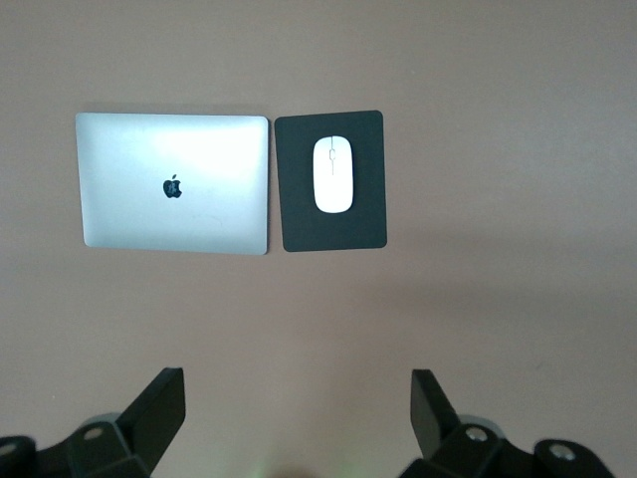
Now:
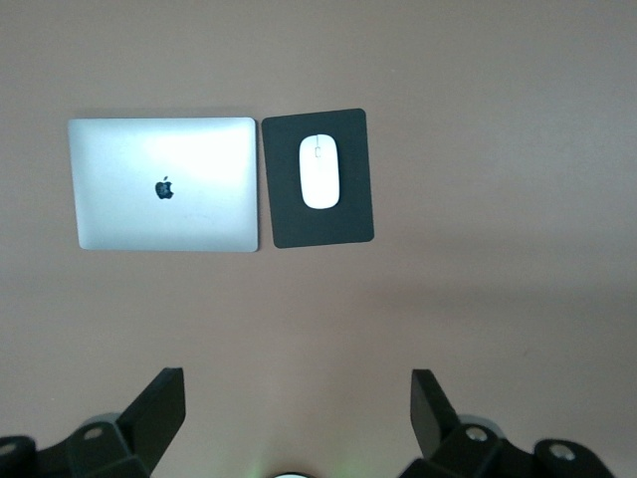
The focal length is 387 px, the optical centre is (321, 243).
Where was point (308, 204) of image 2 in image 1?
[320, 208]
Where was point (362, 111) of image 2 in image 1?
[379, 113]
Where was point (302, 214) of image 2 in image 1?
[313, 218]
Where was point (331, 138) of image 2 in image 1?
[346, 141]
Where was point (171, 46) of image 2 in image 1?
[184, 40]
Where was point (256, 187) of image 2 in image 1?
[267, 189]
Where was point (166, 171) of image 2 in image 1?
[175, 169]
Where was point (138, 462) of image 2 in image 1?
on the gripper
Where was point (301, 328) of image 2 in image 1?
[308, 334]
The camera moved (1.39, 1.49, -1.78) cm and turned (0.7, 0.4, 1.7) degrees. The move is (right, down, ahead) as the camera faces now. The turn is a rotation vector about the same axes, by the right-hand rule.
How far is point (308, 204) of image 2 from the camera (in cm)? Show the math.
Same point in image 1: (320, 208)
Lens distortion: small
Without the rotation = (320, 208) rotated by (-0.7, -0.4, -1.7) degrees = (316, 213)
Shift in y = 213 − 204 = 9 px, too small to triangulate
Depth ≈ 61.1 cm
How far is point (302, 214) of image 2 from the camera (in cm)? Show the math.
Same point in image 1: (313, 218)
Lens distortion: small
Without the rotation = (313, 218) rotated by (-0.7, -0.4, -1.7) degrees = (310, 223)
Shift in y = 223 − 214 = 9 px, too small to triangulate
Depth ≈ 62.6 cm
